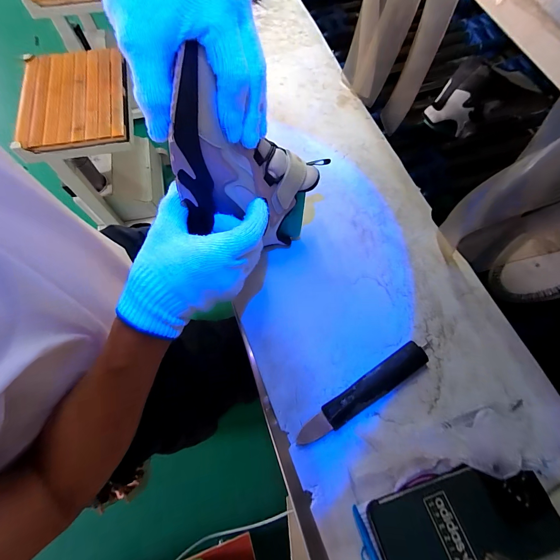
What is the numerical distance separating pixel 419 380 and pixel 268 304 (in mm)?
194

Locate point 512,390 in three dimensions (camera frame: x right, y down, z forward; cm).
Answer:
(25.3, 12.0, 32.5)

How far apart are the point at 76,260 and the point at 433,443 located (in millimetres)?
422

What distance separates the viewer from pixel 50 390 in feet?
1.011

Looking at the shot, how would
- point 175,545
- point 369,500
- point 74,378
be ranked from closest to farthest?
point 369,500
point 74,378
point 175,545

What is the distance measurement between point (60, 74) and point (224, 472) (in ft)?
4.315

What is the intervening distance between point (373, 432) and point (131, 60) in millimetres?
394

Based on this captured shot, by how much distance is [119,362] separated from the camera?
28.7 centimetres

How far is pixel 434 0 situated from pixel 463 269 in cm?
30.1

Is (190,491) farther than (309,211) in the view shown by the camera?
Yes

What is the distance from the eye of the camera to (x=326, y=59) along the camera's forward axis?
0.529m

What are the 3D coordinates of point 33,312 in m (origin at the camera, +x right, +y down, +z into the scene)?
(-0.223, 0.029, 0.272)

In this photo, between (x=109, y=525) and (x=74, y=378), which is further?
(x=109, y=525)

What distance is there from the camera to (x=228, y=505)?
849 mm

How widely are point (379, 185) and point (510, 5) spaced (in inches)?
8.15

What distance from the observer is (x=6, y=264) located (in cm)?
24.8

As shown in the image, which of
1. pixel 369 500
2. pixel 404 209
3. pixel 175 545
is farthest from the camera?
pixel 175 545

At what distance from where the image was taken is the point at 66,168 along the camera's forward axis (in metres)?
0.834

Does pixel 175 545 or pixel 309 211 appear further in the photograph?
pixel 175 545

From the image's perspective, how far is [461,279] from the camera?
37.8 centimetres

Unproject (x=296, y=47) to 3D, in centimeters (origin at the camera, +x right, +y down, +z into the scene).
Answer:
(2.9, -41.9, 53.9)

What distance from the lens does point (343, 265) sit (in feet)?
1.279

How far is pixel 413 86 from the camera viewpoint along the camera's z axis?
0.401 metres
